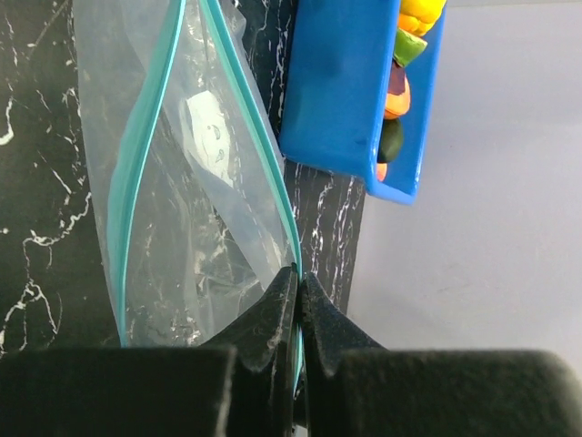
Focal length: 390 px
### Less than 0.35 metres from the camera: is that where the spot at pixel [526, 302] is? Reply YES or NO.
NO.

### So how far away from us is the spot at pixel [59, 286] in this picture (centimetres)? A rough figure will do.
25 centimetres.

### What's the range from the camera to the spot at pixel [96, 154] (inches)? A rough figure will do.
10 inches.

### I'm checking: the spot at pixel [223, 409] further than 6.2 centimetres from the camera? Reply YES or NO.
NO.

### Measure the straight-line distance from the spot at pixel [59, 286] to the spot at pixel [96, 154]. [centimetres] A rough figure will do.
9 centimetres.

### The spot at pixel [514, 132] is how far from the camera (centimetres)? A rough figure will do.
76 centimetres.

